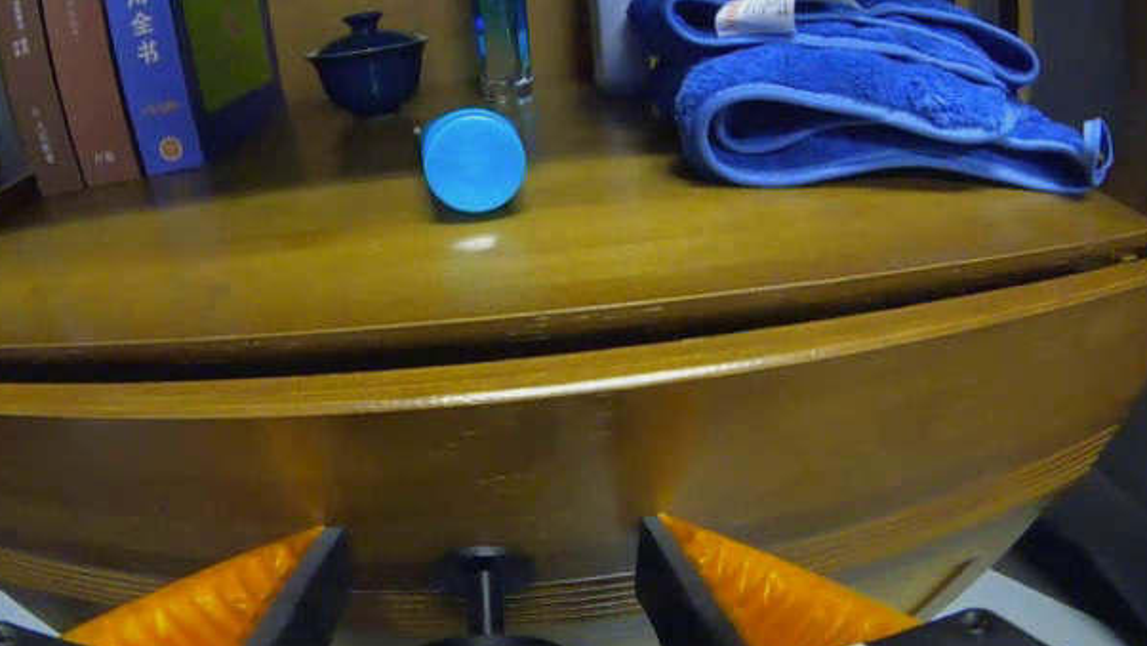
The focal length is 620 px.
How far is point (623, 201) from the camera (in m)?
0.187
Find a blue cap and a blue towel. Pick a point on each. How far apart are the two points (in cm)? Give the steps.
Blue cap: at (469, 140), depth ~ 18.1 cm
Blue towel: at (860, 98), depth ~ 16.0 cm
Gap across the image ~ 12.1 cm
Depth gap = 18.1 - 16.0 = 2.1 cm
Distance = sqrt(gap across the image**2 + depth gap**2) = sqrt(12.1**2 + 2.1**2) = 12.3 cm
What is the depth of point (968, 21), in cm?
16.4
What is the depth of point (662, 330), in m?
0.130
